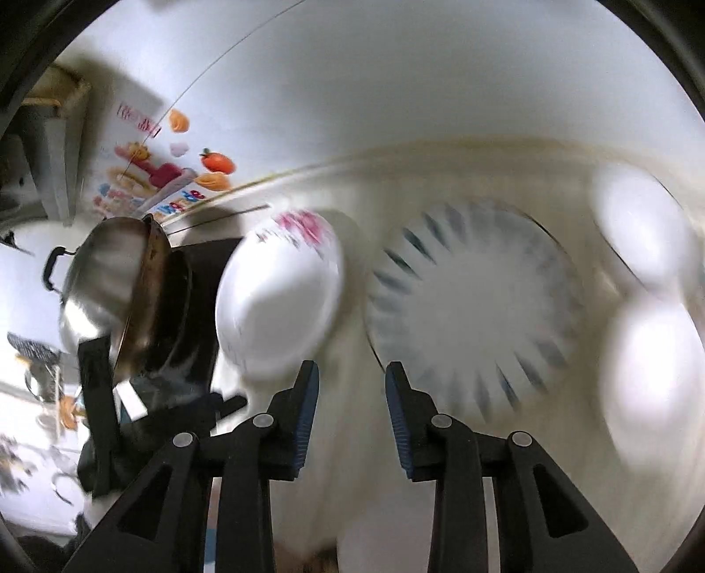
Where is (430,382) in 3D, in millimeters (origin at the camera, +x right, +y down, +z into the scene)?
(71, 72, 226)

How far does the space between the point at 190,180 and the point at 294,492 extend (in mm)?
514

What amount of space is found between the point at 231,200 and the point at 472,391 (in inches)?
18.08

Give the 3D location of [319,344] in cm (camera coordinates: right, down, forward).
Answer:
(-3.2, 4.7, 29.4)

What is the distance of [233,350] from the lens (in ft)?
1.172

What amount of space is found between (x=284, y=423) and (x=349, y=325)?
205 mm

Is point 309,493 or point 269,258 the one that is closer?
point 309,493

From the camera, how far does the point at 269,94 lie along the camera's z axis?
0.210 metres

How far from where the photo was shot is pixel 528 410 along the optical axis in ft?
0.580

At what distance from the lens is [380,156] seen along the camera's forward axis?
0.914 ft

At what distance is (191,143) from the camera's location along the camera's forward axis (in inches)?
11.64

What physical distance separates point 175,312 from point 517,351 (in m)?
0.429

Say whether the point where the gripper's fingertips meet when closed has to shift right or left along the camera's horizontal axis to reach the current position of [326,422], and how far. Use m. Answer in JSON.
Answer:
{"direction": "left", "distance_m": 0.025}

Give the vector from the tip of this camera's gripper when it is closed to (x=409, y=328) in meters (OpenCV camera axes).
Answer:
(0.055, -0.011, 0.121)

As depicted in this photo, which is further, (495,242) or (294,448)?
(495,242)

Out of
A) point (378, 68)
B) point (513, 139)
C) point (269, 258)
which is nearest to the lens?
point (378, 68)

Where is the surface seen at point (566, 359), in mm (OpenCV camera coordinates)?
(182, 49, 171)

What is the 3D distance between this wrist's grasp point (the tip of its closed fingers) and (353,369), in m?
0.141

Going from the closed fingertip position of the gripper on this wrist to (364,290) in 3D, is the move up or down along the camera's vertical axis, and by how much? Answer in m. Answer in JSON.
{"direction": "up", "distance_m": 0.047}

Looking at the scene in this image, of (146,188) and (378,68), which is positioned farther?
(146,188)

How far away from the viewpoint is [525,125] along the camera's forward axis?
0.575ft

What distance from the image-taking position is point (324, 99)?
21.4 cm

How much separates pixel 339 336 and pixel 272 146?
9.88 inches

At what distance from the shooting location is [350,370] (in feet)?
0.880

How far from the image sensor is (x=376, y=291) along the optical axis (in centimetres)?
25.8

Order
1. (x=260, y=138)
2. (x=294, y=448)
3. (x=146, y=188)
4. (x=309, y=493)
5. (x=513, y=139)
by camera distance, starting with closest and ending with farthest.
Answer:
1. (x=294, y=448)
2. (x=513, y=139)
3. (x=309, y=493)
4. (x=260, y=138)
5. (x=146, y=188)

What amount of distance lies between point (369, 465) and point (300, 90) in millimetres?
370
